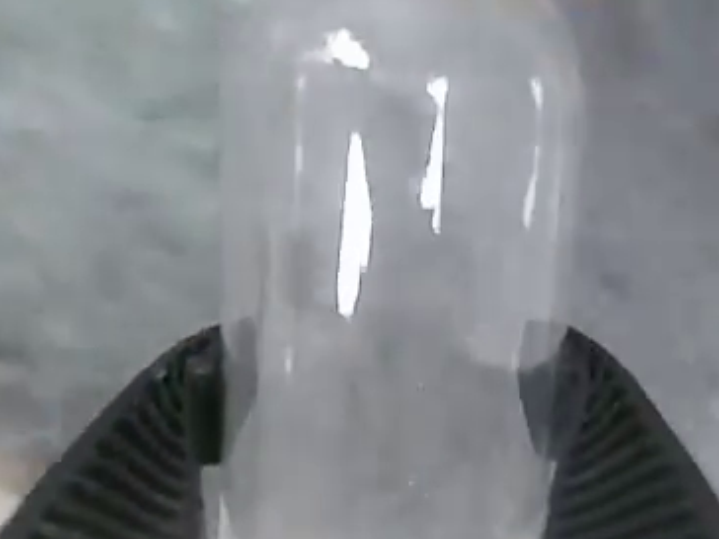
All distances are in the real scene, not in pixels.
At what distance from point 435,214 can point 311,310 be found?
0.02 m

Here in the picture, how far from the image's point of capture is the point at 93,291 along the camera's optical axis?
0.813 ft

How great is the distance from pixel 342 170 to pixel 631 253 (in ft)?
0.48

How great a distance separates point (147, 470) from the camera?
0.339 ft

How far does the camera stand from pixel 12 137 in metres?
0.23

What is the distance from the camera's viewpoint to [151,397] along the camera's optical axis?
0.376 feet

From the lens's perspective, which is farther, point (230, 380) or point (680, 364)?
point (680, 364)

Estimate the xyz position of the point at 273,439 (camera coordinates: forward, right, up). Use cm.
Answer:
(14.2, -1.3, -2.6)

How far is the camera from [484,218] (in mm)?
132

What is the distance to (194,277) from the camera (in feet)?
0.81

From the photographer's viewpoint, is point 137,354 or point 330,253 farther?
point 137,354

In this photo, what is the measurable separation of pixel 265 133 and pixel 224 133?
10.6cm

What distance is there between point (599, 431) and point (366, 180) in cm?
4.8

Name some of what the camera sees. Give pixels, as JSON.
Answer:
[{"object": "clear bottle", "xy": [399, 168]}]

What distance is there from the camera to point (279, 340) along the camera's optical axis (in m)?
0.14

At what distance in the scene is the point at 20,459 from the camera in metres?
0.26

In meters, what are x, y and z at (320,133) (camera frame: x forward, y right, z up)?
(0.129, -0.006, 0.020)

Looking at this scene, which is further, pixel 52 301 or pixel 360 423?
pixel 52 301
